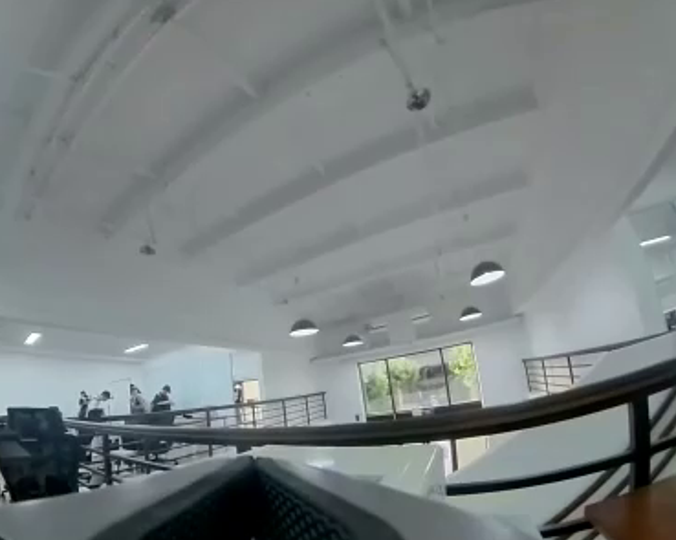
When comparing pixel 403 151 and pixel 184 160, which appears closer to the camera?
pixel 184 160

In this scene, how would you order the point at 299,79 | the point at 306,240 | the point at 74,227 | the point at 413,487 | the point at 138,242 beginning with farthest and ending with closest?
the point at 306,240
the point at 138,242
the point at 74,227
the point at 299,79
the point at 413,487

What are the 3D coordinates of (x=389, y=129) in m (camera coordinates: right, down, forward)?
(0.630, -1.614, 3.207)

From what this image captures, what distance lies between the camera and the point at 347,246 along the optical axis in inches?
194.29

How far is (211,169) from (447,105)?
2.737 meters

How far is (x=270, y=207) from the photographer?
3832 millimetres

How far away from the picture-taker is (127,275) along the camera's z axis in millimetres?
3497

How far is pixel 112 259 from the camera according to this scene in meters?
3.344

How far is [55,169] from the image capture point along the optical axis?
70.89 inches

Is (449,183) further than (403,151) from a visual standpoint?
Yes

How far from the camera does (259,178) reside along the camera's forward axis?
338.2 cm

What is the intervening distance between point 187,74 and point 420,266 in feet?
16.511

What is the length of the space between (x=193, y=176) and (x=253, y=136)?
88.6cm

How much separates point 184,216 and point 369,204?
8.918 ft

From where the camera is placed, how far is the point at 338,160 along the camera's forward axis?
3478 millimetres

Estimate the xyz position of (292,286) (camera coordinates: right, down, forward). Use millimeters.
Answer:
(-984, 346, 6007)

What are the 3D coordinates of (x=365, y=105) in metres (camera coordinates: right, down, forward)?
(0.344, -1.707, 2.839)

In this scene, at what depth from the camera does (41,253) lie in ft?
7.691

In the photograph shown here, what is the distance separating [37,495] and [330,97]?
383.2 centimetres

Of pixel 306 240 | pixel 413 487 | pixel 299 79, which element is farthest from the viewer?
pixel 306 240

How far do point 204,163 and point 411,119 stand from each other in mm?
2364

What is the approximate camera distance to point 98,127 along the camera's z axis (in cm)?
190.8

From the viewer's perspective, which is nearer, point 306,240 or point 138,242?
point 138,242
